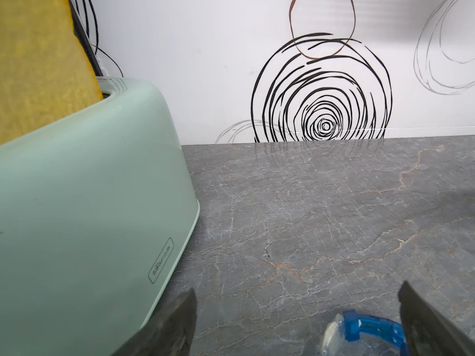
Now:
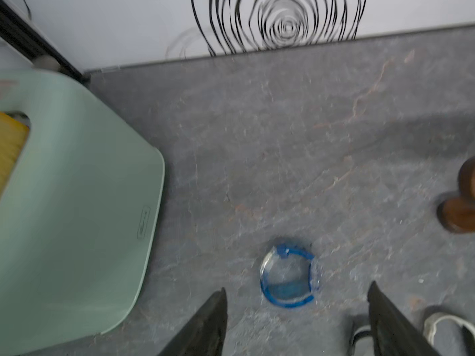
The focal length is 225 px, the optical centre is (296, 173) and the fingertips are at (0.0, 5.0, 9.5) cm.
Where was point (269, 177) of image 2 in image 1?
[319, 235]
